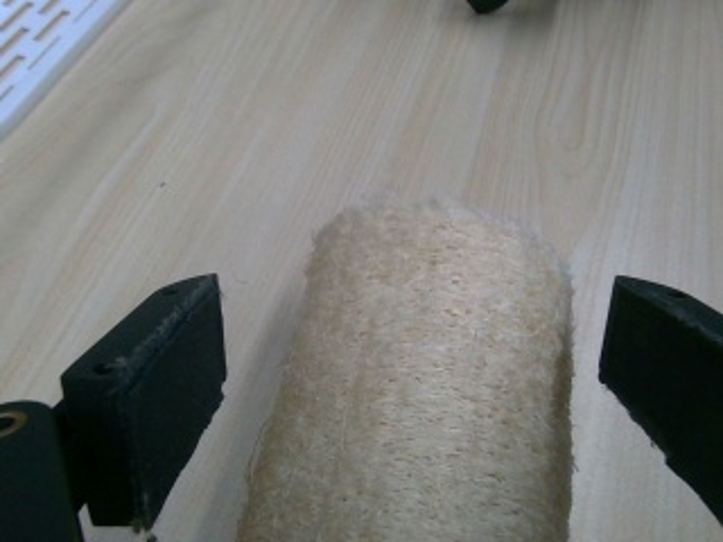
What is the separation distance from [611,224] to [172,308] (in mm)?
155

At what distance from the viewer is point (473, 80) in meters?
0.209

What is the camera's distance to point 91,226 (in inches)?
6.62

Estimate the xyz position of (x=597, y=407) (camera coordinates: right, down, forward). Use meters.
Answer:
(0.070, 0.040, 0.143)

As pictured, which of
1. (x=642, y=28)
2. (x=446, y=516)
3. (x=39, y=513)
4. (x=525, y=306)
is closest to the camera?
(x=39, y=513)

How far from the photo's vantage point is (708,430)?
0.070 m

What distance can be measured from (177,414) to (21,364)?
0.326 feet

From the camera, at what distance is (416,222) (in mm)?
100

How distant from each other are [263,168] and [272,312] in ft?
0.195

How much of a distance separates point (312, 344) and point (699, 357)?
0.212 feet

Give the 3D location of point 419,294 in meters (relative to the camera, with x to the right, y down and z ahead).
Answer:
(0.011, 0.005, 0.093)

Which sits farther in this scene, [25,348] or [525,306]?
[25,348]

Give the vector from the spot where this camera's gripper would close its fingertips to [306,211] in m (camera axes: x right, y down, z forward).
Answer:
(-0.031, -0.029, 0.061)

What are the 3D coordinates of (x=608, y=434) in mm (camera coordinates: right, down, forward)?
(71, 47, 139)

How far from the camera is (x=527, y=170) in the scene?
0.185 meters

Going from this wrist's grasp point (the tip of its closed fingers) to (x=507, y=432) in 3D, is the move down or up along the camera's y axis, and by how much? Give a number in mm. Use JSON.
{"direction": "down", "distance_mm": 20}

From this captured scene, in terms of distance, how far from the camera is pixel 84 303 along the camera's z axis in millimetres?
155

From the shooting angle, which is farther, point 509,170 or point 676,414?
point 509,170

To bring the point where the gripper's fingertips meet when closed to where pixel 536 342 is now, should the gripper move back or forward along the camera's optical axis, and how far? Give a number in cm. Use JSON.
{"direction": "back", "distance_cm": 2.0}

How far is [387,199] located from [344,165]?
22 millimetres

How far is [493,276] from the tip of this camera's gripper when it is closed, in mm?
24

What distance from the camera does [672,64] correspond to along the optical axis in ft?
0.712

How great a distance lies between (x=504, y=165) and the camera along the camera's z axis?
0.612 feet

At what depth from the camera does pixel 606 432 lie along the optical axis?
0.139m

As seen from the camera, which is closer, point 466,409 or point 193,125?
point 466,409

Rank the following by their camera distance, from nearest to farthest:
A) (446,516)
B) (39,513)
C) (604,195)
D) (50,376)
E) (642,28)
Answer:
(39,513)
(446,516)
(50,376)
(604,195)
(642,28)
